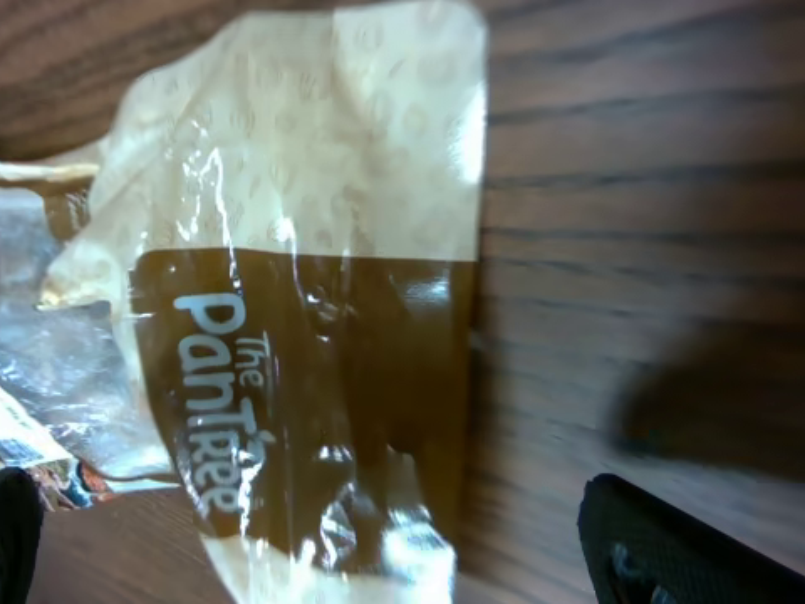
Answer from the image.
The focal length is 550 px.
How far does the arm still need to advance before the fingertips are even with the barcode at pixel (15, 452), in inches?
3.4

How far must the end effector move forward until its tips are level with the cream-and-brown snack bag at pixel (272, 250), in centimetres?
3.5

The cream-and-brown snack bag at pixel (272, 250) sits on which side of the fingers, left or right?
left

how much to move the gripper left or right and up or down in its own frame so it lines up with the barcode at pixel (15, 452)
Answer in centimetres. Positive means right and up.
-11.5, -6.4

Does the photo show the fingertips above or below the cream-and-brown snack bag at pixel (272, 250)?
below

